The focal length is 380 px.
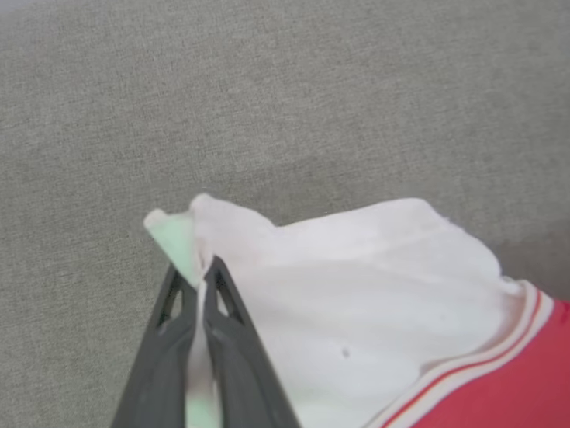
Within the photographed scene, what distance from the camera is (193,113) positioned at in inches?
8.97

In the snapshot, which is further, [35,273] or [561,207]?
[561,207]

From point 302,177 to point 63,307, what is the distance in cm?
15.7

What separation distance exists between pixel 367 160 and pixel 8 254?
0.220m

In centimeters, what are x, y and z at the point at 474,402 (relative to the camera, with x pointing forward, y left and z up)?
(20.0, -8.7, -8.8)

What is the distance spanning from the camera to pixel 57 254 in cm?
20.2

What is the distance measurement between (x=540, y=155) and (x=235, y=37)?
197 mm

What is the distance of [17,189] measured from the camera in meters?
0.204

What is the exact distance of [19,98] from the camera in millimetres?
214

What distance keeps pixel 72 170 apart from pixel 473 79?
25.4 centimetres

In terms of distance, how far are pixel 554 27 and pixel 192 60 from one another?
0.239m

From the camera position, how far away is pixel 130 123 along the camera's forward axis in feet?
0.726

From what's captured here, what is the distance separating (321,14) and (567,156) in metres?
0.171

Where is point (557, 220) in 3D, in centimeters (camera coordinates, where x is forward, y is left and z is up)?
(25.2, -15.3, -0.3)

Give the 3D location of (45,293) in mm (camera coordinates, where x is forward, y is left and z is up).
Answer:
(198, 137, -46)

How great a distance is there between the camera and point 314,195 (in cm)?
23.0

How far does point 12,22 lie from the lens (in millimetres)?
223

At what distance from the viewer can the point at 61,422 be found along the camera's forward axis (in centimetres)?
19.1

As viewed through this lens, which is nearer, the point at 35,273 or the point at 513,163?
the point at 35,273

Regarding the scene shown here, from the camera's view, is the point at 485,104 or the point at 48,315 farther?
the point at 485,104

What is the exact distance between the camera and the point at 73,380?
0.195m
